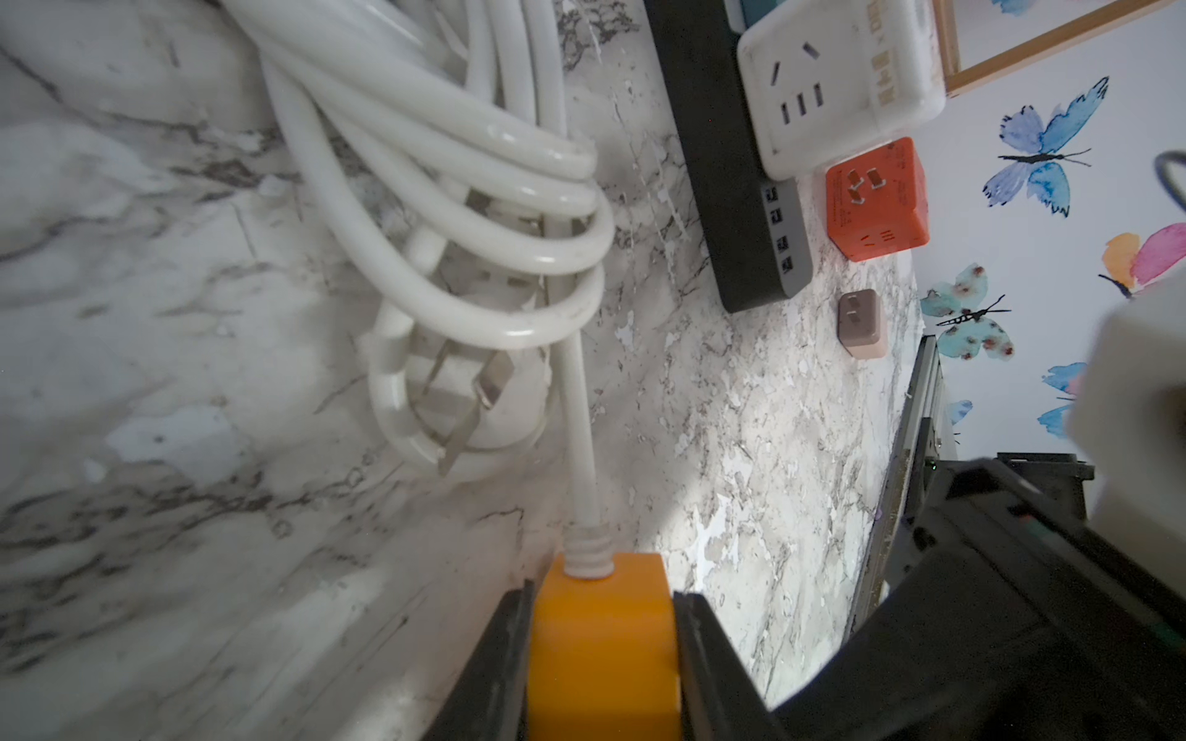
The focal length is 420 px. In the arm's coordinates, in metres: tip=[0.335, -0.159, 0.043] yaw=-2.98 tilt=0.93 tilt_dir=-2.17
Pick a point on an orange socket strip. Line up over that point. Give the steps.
Orange socket strip: pixel (603, 641)
Spot straight below the gripper: (520, 579)
Gap right in the image ≈ -0.013 m, after correcting for the viewing angle (in raw pixels, the point is right of the landing spot)
Gap up in the image ≈ 0.002 m
Image right, in the arm's axes = (cos(yaw), sin(yaw)) = (cos(-2.98), sin(-2.98)) = (-0.987, -0.161)
Image up, in the arm's axes = (-sin(yaw), cos(yaw)) = (0.161, -0.987)
Move = gap right × image right + gap up × image up = -0.013 × (-0.987, -0.161) + 0.002 × (0.161, -0.987) = (0.013, 0.000) m
Goal = tip + move = (0.335, -0.159) + (0.013, 0.000) = (0.348, -0.159) m
Length of the move = √(0.013² + 0.000²) = 0.013 m
Already lined up (within 0.02 m)? 0.013 < 0.02, so yes
